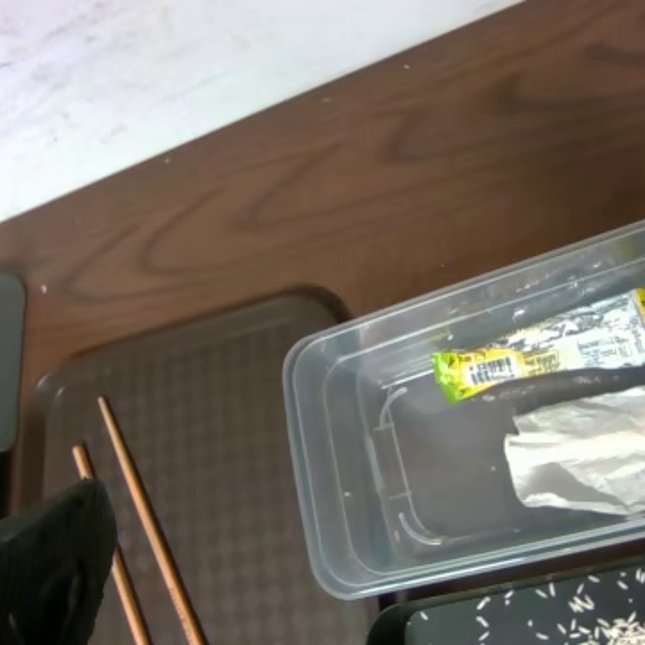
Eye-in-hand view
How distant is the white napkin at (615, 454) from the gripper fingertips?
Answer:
10.2 in from the fingertips.
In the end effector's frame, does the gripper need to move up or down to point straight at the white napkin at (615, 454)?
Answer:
Shift down.
